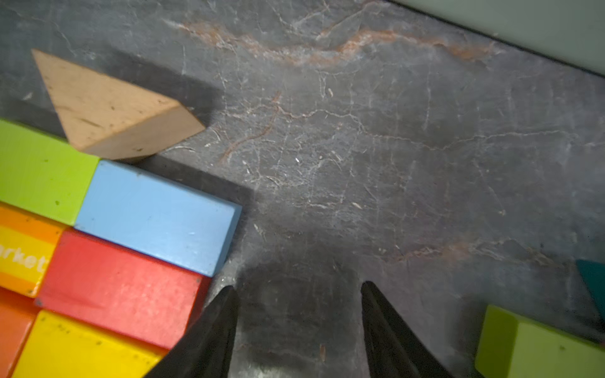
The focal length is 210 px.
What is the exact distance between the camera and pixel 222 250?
0.297ft

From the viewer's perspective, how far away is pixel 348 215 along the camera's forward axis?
0.11m

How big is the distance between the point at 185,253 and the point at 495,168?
0.513ft

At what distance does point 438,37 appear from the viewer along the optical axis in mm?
115

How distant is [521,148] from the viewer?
0.11m

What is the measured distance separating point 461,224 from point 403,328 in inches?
2.67

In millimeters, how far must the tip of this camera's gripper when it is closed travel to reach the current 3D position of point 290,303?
8

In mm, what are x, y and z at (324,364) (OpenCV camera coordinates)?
(13, 80, 100)

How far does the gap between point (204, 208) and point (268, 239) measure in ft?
0.11

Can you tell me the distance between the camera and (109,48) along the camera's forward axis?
10.7cm

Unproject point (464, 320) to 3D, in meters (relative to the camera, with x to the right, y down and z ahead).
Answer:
(0.083, 0.063, 0.104)

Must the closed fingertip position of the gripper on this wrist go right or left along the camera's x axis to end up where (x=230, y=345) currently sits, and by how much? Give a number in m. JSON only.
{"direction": "left", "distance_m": 0.030}

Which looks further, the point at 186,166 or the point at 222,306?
the point at 186,166

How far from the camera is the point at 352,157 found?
0.11m

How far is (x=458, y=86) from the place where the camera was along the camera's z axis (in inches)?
4.47

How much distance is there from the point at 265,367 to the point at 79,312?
0.08 meters

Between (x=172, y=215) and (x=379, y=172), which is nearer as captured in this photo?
(x=172, y=215)

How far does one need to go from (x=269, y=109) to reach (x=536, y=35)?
135 millimetres

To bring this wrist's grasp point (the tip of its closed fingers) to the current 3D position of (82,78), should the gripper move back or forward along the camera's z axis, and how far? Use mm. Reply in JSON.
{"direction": "back", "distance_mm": 17}

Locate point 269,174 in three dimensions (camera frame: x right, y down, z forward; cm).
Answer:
(-1.4, -0.4, 10.5)

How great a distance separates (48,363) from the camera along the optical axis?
8.3 centimetres

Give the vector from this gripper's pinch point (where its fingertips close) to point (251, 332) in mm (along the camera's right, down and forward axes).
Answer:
(-22, 15, 4)

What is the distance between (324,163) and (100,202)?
0.324 feet

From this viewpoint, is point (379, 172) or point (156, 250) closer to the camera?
point (156, 250)

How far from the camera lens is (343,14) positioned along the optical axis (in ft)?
0.37
